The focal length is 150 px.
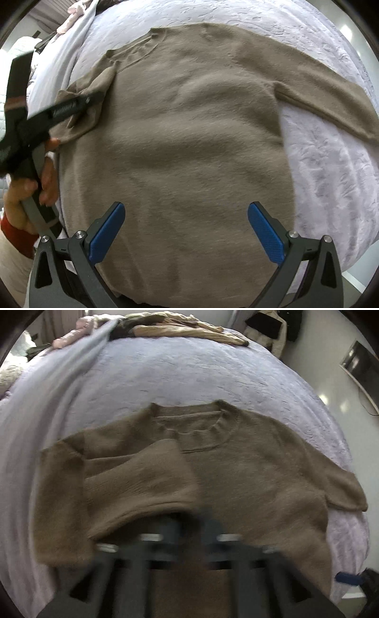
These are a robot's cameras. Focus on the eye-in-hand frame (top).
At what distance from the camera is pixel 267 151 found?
0.495 feet

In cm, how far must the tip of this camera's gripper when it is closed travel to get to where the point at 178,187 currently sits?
4.3

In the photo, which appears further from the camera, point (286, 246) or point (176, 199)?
point (176, 199)

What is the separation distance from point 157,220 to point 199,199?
62mm

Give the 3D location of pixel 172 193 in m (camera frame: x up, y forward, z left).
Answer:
(-0.038, 0.171, 0.016)

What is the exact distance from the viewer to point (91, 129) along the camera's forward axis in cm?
21.6

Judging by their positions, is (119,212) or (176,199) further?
(176,199)

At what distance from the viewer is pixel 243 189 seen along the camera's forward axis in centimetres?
15.3

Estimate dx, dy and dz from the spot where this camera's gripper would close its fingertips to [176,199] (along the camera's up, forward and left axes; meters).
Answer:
(-0.008, 0.040, 0.013)

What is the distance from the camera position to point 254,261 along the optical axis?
0.449 feet

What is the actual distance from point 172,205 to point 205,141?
0.08 metres

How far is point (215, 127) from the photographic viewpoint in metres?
0.17

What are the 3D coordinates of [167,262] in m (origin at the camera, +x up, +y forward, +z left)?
(-0.133, 0.161, 0.024)

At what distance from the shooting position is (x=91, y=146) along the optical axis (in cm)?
21.0

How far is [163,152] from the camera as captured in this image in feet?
0.59

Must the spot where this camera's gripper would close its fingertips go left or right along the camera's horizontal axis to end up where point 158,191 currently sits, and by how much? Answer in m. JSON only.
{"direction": "left", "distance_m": 0.035}

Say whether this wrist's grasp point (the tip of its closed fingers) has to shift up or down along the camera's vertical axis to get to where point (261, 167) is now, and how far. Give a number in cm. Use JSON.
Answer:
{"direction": "up", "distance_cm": 3.1}

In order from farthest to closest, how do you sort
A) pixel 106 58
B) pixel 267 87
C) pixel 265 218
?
pixel 106 58 → pixel 267 87 → pixel 265 218

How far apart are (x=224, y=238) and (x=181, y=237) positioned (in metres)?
0.05

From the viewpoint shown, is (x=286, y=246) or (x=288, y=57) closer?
(x=286, y=246)

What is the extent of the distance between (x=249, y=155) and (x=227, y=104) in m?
0.07

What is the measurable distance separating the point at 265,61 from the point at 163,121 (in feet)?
0.61

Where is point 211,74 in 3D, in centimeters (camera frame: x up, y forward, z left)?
(12.3, 17.8, -3.6)

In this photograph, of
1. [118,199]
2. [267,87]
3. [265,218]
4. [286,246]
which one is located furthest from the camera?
[118,199]

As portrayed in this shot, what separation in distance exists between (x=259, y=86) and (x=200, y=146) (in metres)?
0.11

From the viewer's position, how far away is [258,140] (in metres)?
0.15

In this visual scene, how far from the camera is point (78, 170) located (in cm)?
21.3
